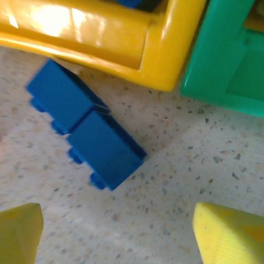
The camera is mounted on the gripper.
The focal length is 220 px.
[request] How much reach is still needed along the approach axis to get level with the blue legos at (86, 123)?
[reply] 2.0 cm
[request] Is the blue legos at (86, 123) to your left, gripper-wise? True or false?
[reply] true
